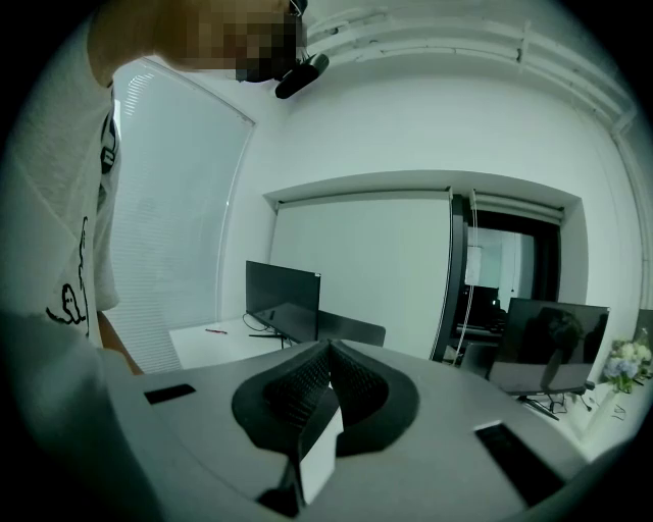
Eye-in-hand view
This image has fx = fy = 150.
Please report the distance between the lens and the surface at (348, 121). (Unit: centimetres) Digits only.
90
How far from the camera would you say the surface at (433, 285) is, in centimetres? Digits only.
77
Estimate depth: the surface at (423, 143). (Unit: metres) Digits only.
0.67
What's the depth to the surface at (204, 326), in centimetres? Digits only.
96
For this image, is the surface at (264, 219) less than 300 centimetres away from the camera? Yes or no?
Yes
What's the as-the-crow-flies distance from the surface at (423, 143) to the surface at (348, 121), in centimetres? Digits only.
59
